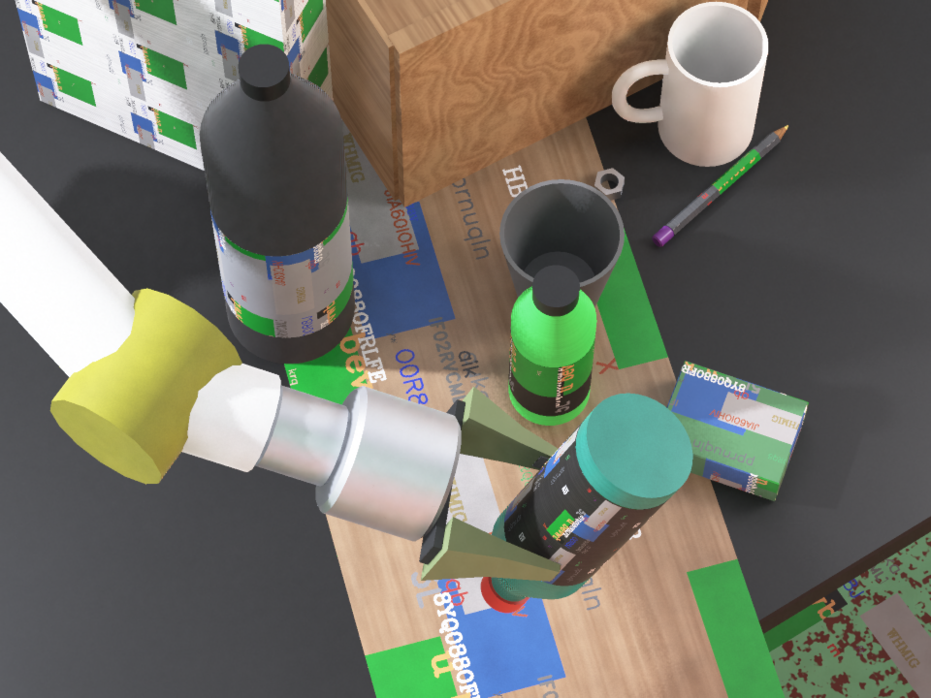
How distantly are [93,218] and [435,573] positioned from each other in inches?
18.87

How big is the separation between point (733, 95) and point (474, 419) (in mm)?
382

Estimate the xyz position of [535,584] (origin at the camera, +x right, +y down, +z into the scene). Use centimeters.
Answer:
(4.1, 13.8, 168.9)

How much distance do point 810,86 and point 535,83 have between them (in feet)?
0.72

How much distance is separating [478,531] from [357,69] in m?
0.42

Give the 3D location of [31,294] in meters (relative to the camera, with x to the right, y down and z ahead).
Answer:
(-0.242, -0.031, 1.600)

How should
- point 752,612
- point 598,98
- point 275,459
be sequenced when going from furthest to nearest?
point 598,98
point 752,612
point 275,459

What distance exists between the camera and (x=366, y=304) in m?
1.97

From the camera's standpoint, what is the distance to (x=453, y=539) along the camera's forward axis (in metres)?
1.63

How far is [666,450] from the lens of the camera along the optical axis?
1609 mm

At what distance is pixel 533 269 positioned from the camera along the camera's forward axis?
1978 millimetres

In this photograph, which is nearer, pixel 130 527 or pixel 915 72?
pixel 130 527

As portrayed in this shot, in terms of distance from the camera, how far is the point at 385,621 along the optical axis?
6.128 ft

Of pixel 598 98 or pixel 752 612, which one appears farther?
pixel 598 98

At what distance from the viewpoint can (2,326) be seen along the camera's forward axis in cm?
196.2

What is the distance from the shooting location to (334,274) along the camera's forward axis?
1.87 meters

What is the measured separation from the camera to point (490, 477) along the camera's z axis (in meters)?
1.91
